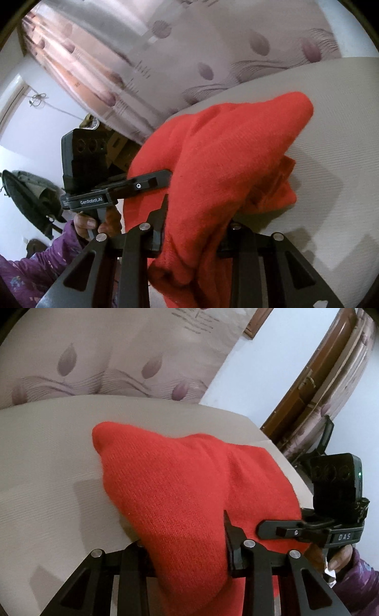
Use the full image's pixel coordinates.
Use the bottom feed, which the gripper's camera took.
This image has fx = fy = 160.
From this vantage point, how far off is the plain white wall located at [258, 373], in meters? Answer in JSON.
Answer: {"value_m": 0.541}
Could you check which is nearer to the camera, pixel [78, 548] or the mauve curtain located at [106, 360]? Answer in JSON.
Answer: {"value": "pixel [78, 548]"}
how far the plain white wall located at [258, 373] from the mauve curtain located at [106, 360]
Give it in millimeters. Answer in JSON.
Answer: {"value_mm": 573}
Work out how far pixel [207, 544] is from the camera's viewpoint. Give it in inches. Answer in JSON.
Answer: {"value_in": 2.8}
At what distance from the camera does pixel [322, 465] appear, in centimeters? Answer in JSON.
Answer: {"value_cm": 15.7}
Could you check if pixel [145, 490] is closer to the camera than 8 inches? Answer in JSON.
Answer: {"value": true}
